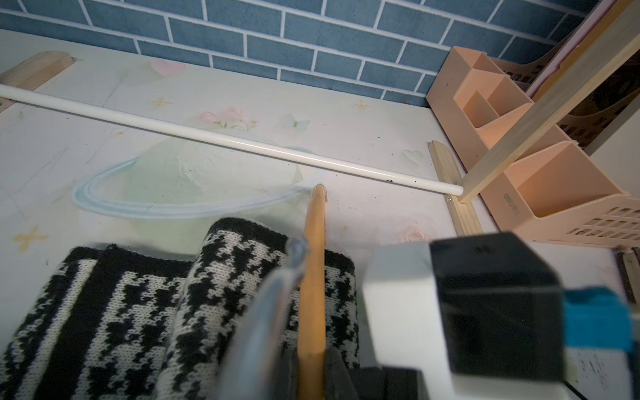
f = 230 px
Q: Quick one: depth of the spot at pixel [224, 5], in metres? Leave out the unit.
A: 0.394
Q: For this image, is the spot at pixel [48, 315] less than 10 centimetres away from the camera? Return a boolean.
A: False
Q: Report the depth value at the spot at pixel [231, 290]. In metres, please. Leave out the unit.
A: 0.164
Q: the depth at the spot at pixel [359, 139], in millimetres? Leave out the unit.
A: 385
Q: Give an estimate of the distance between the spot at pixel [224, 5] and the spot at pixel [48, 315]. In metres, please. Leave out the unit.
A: 0.443
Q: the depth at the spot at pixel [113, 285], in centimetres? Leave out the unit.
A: 16.5
